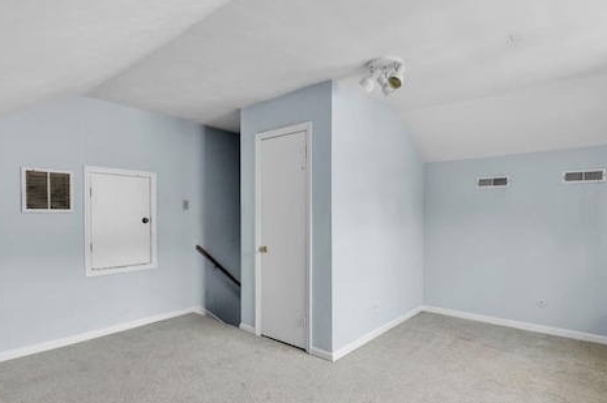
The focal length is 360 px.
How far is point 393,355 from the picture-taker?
322cm

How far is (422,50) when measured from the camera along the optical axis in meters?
2.63

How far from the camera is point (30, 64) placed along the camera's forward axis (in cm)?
210

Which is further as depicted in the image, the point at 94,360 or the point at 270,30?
the point at 94,360

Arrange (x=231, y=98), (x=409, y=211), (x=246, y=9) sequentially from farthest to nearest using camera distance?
(x=409, y=211), (x=231, y=98), (x=246, y=9)

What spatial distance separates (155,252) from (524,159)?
4398 millimetres

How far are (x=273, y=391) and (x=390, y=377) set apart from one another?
0.96 meters

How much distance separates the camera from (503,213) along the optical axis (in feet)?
14.0

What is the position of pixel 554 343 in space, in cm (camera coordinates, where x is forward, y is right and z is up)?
(356, 252, -144)

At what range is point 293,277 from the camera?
3468mm

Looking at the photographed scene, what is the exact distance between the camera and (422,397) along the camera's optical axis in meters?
2.48

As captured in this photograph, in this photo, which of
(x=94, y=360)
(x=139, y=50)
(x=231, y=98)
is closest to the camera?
(x=139, y=50)

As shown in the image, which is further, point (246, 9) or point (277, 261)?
point (277, 261)

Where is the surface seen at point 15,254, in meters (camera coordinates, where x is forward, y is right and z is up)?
(3.12, -2.60, -0.49)

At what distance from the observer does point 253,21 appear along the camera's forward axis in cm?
223

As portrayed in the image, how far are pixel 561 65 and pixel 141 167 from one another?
412cm

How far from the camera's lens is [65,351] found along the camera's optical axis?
3.20 metres

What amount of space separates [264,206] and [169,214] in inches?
53.4

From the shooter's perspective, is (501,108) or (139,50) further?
(501,108)

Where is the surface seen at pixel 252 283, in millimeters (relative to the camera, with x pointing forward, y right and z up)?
(3815, -560, -904)

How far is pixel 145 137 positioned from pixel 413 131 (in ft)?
10.4

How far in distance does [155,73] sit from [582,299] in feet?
15.5

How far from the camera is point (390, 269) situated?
403 centimetres
